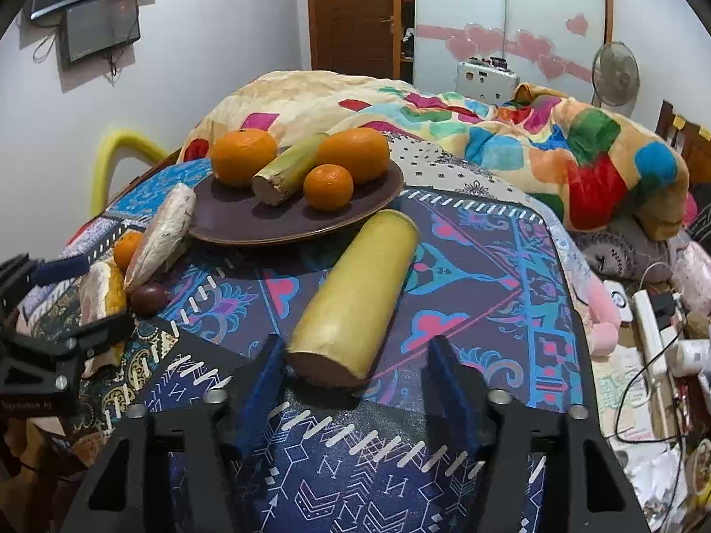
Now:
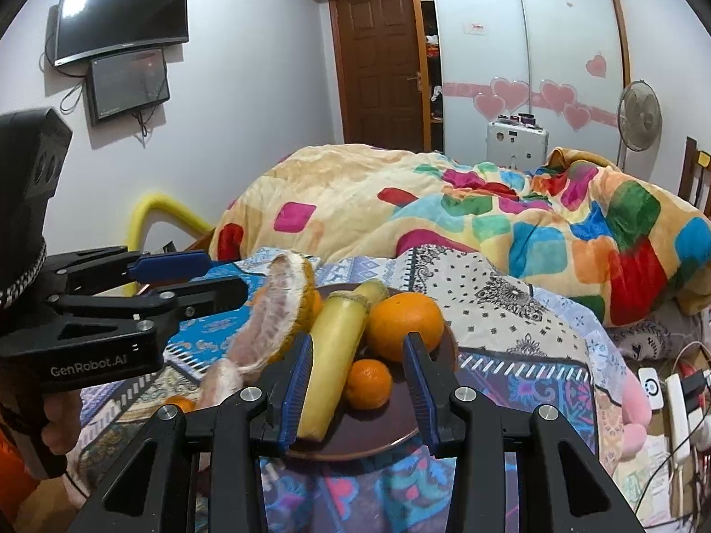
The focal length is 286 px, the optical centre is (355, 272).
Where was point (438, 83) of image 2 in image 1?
[411, 25]
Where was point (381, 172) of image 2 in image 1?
[345, 91]
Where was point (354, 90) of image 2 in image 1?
[325, 31]
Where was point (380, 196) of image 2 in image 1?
[341, 104]
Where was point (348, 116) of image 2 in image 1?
[317, 55]
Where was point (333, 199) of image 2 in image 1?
[297, 107]
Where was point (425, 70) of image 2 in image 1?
[398, 12]
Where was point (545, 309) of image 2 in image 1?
[495, 175]
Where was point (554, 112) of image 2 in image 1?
[528, 61]
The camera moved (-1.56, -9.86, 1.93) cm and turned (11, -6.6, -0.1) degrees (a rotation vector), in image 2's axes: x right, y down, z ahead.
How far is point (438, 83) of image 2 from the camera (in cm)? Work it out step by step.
In image 1: (411, 25)
Lens distortion: too large to triangulate
Depth ≈ 158.6 cm
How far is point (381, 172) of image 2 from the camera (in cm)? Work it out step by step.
In image 1: (345, 91)
Lens distortion: too large to triangulate
Depth ≈ 77.3 cm
